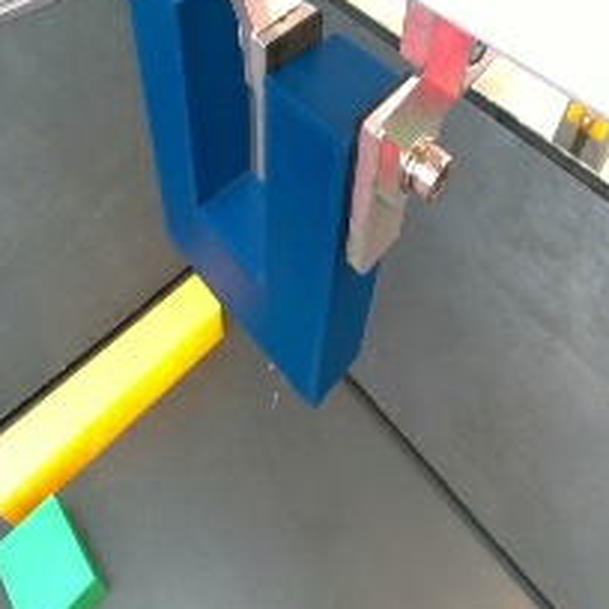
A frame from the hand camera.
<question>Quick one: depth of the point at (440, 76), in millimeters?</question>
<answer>Looks like 106 millimeters.</answer>
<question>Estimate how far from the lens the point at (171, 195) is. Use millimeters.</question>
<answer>213 millimeters from the camera.</answer>
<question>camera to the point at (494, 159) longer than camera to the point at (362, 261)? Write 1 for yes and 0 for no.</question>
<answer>1</answer>
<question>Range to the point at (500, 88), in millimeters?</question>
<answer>Around 566 millimeters.</answer>
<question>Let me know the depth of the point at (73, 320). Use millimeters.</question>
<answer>It's about 408 millimeters away.</answer>
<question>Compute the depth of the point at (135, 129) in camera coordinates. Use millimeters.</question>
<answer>429 millimeters or so.</answer>
